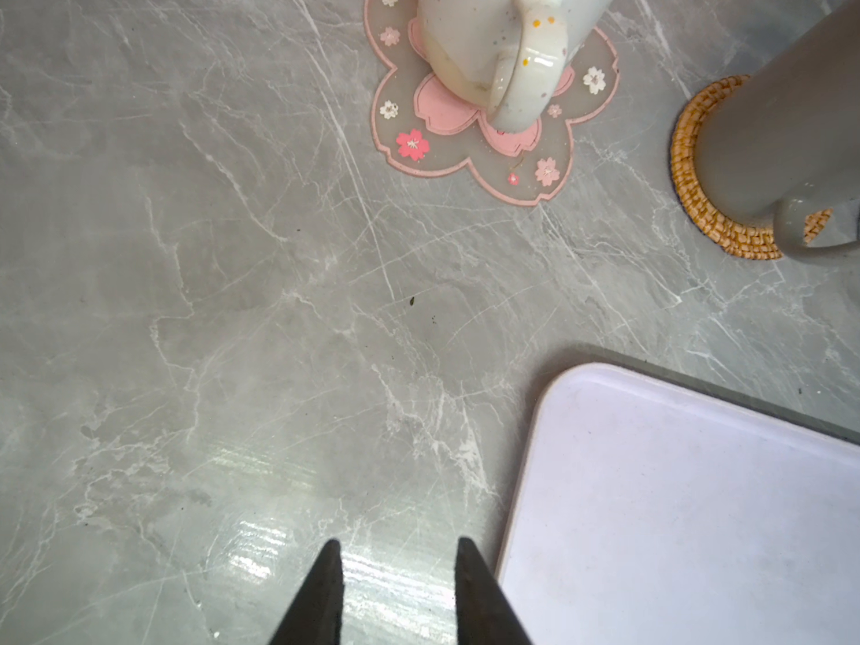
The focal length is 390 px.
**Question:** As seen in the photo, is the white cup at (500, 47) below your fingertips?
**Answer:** no

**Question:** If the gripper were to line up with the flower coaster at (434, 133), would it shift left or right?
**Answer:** right

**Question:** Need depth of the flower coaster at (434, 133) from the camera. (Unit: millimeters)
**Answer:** 224

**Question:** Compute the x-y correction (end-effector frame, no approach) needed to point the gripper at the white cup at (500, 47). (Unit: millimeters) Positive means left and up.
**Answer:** [-47, +119]

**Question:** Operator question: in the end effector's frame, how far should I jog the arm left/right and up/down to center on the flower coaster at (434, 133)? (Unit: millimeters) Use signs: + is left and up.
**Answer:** [-23, +87]

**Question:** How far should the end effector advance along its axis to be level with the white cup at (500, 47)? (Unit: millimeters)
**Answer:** 145

